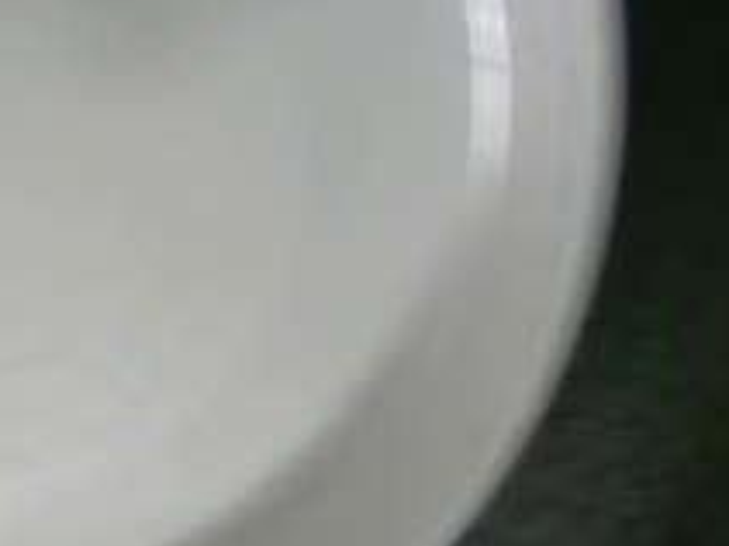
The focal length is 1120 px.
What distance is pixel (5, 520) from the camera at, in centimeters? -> 17cm.
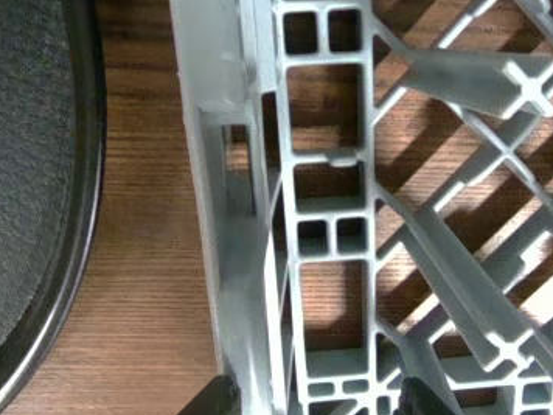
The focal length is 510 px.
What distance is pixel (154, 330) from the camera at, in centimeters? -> 21cm.
